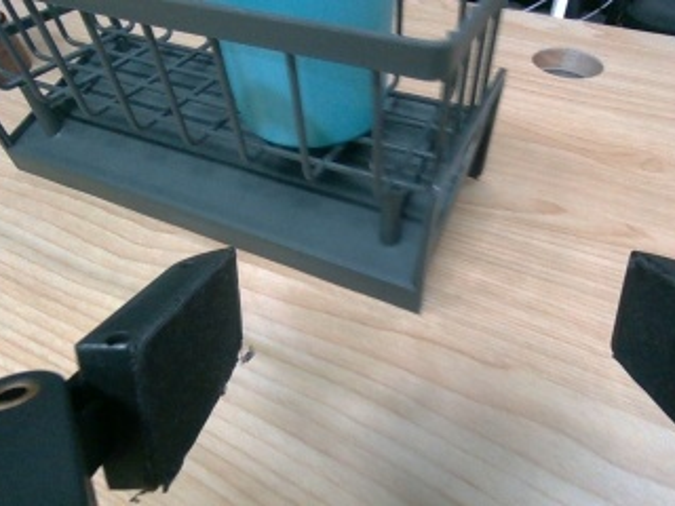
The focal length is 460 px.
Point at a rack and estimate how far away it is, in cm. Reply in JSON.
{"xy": [133, 131], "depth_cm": 22.0}
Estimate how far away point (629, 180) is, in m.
0.238
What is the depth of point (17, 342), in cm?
17.1
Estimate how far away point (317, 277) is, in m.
0.192
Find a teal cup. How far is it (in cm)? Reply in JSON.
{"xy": [336, 85], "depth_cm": 15.5}
